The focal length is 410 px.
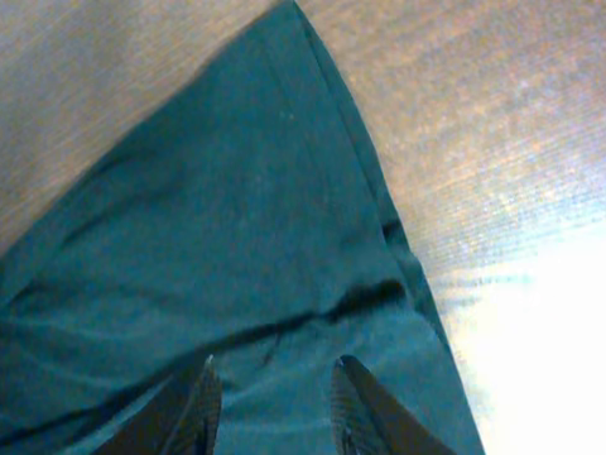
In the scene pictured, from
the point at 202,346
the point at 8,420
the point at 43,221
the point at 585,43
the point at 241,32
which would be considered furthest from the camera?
the point at 8,420

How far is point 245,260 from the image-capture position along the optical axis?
0.258 m

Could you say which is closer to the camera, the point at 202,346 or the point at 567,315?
the point at 567,315

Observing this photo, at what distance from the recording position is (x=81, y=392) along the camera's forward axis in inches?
11.64

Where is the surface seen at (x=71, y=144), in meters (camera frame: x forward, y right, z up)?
(0.278, -0.165, 0.059)

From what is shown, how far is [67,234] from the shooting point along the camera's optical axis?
0.285 meters

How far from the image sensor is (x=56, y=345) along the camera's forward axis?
29.7 cm

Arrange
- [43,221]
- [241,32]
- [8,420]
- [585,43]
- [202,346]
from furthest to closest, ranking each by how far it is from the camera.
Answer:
[8,420], [43,221], [202,346], [241,32], [585,43]

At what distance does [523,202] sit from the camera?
22.1 cm

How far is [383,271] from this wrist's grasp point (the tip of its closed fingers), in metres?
0.153

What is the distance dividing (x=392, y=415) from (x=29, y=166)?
12.59 inches

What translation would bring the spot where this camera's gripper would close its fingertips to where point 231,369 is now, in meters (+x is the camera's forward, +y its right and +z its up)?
(0.167, -0.039, -0.057)

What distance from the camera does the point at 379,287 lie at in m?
0.238

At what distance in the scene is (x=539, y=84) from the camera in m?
0.213

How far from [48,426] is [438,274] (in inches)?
12.38

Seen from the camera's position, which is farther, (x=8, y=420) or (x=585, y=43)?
(x=8, y=420)

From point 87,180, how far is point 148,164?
0.051 metres

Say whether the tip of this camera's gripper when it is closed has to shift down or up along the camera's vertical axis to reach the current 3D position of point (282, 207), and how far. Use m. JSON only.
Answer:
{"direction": "up", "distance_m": 0.046}

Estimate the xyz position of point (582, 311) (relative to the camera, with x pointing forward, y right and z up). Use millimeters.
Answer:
(222, 144, -43)

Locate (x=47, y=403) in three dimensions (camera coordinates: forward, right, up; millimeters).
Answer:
(305, -201, -138)

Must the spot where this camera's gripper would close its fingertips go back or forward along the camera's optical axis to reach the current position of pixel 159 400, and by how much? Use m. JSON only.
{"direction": "back", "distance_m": 0.026}

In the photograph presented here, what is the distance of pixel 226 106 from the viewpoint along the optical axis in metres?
0.248

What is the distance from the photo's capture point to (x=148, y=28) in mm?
255

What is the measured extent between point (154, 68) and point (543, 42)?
8.65 inches

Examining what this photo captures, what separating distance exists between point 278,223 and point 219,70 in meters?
0.100

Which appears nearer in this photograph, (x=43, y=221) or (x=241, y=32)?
(x=241, y=32)

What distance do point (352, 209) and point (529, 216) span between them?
91 millimetres
